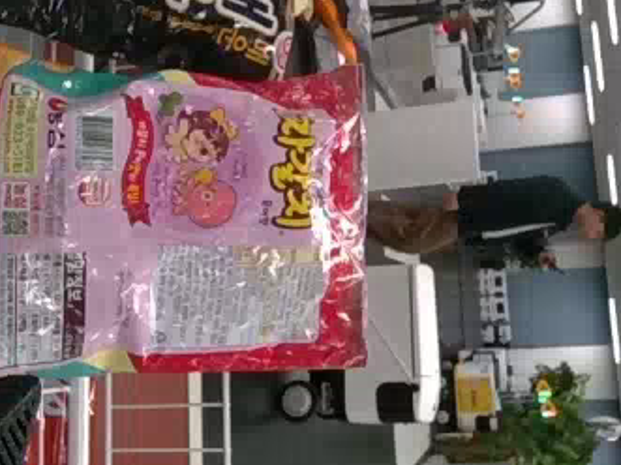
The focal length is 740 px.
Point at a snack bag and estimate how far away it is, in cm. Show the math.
Location: (158, 222)
Opposite edges: (141, 77), (141, 370)
Size in the image = 370 − 77 = 293 px
Real size ≈ 15.0 cm
Depth = focal length × real size ÷ size in the image = 740 × 15.0 ÷ 293 = 37.9 cm
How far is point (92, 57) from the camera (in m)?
0.409
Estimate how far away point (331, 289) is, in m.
0.426
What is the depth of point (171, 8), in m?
0.401
